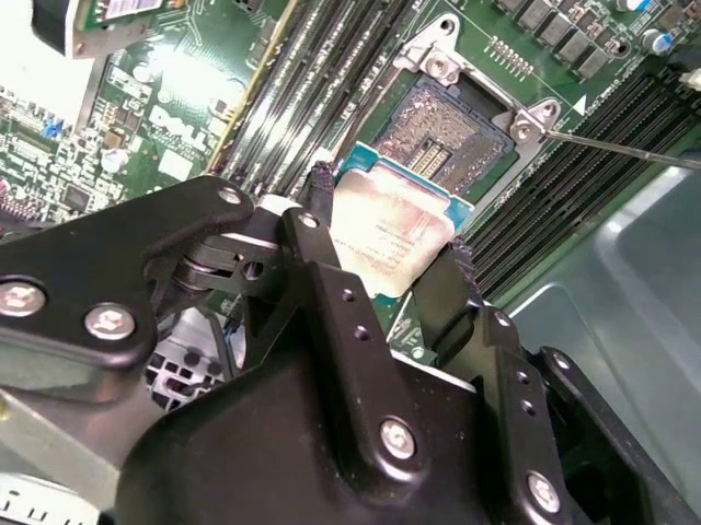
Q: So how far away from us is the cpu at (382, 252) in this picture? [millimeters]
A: 150 mm
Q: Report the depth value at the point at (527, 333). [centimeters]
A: 22.3 cm
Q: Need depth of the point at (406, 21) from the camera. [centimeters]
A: 16.4 cm
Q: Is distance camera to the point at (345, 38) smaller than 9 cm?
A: nope
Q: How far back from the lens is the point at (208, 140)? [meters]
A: 0.196 m
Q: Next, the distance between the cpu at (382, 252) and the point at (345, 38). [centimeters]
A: 8.6 cm
